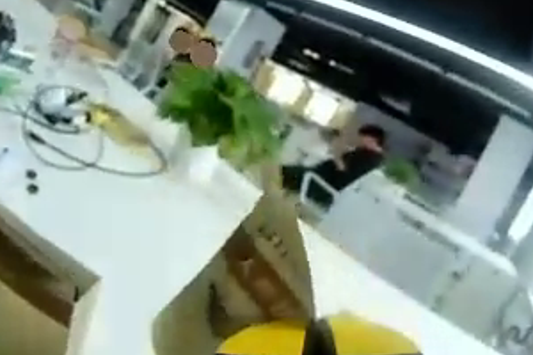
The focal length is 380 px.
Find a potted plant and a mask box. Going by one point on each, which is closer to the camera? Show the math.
Potted plant: pixel (221, 112), depth ≈ 91.2 cm
Mask box: pixel (20, 307), depth ≈ 17.4 cm
Depths: 17.4 < 91.2
Answer: mask box
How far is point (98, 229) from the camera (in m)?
0.510
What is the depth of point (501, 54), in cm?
367.5
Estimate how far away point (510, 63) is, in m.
3.712
